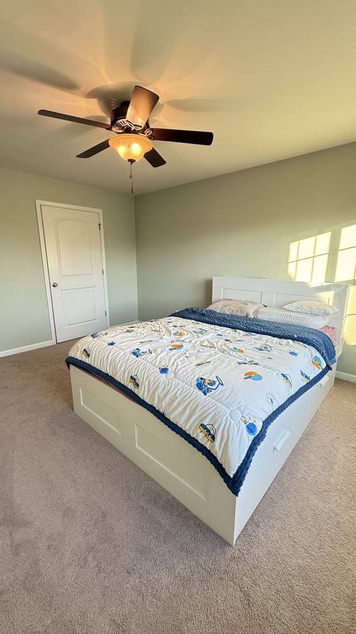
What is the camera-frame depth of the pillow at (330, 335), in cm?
271.3
